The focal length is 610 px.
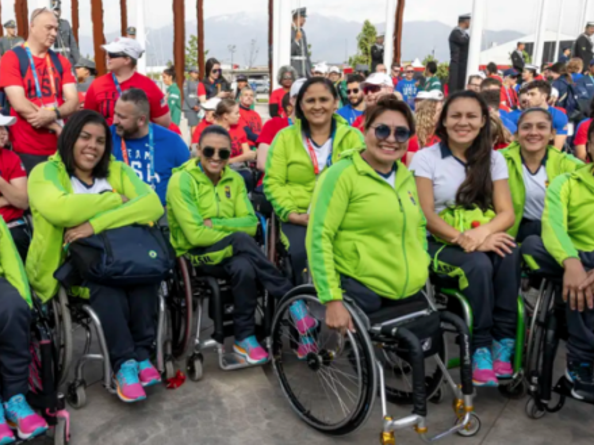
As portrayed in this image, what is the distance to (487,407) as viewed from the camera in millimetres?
3083

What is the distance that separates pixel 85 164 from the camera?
2973 mm

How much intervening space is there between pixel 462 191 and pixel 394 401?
1.13 meters

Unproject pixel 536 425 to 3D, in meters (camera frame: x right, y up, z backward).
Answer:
(1.14, -0.97, -2.93)

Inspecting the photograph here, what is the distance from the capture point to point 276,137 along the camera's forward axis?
363 centimetres

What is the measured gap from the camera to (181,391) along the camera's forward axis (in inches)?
126

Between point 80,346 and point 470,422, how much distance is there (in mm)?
2383

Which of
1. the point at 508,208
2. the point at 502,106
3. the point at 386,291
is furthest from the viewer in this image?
the point at 502,106

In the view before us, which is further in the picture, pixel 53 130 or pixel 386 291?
pixel 53 130

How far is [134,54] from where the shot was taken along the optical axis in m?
3.97

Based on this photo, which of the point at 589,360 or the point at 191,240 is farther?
the point at 191,240

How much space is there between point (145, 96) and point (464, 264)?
2066 mm

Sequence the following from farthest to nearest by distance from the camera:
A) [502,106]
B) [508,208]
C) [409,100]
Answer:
[409,100], [502,106], [508,208]

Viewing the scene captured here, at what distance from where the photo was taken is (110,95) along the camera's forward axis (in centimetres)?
397

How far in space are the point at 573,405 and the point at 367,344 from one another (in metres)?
1.36

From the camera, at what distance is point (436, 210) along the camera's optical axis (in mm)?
3227

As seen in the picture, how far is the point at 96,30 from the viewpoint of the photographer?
13.9 m

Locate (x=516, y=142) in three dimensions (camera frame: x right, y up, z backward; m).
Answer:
(1.30, 0.48, -3.66)

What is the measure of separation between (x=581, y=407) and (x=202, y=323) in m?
2.36

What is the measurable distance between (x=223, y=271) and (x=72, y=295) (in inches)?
31.4

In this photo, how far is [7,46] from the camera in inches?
329

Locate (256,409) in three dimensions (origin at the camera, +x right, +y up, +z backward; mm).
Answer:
(-206, -943, -3051)

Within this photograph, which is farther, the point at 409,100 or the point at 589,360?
the point at 409,100
